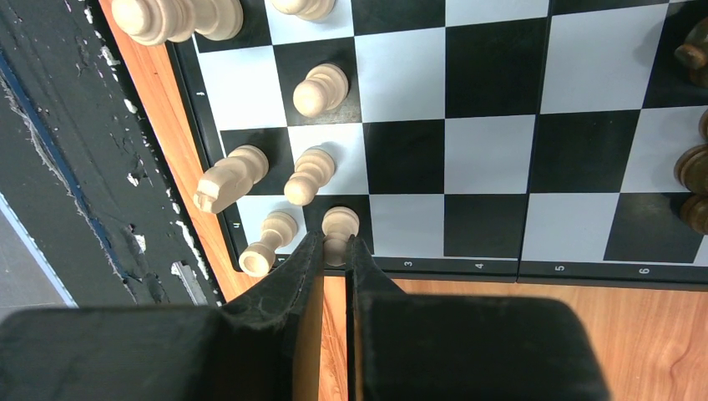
Prompt: Between pixel (430, 275) and pixel (673, 318), how far is it?
a: 1.6 inches
b: 0.9 inches
c: 4.7 inches
d: 2.7 inches
Response: c

Prompt: Please report the distance between the lens and pixel (430, 275).
a: 6.7 inches
b: 4.7 inches
Response: a

Prompt: Depth reading at pixel (182, 236)?
a: 5.0 inches
b: 8.3 inches
Response: b

Prompt: Tell me the distance from the camera to pixel (673, 318).
a: 4.3 inches
b: 6.8 inches
c: 2.7 inches
Response: b

Prompt: Camera distance of pixel (120, 149)?
a: 4.6 inches
b: 7.6 inches
c: 2.8 inches
Response: b

Prompt: Need the farther of pixel (506, 264) and pixel (303, 52) from the camera.
a: pixel (506, 264)
b: pixel (303, 52)
Response: a

